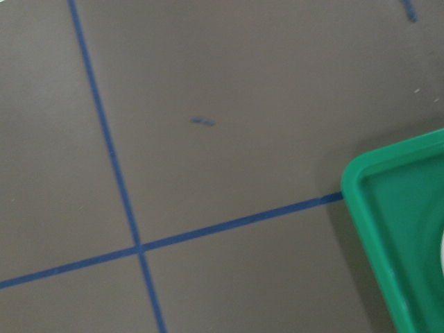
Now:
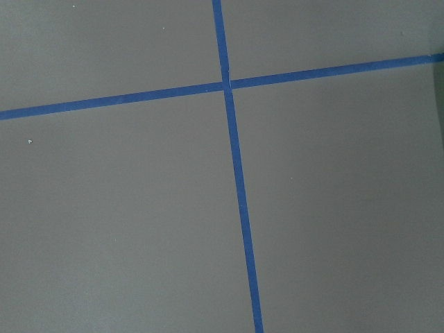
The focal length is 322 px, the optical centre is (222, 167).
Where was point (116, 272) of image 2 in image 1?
out of view
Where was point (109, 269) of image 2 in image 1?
out of view
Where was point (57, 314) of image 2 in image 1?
out of view
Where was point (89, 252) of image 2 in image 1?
out of view
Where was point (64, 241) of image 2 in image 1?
out of view
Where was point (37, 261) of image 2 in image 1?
out of view
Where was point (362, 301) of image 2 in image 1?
out of view
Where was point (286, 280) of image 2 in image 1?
out of view
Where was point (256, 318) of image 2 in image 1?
out of view
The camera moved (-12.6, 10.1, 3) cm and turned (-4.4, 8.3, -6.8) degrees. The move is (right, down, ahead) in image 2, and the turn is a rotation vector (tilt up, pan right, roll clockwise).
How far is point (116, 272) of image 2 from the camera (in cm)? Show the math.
Match in image 1: out of view, so can't triangulate
Depth by eye: about 39.6 cm
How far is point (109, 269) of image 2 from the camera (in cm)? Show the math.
Match in image 1: out of view, so can't triangulate
Depth by eye: about 39.5 cm
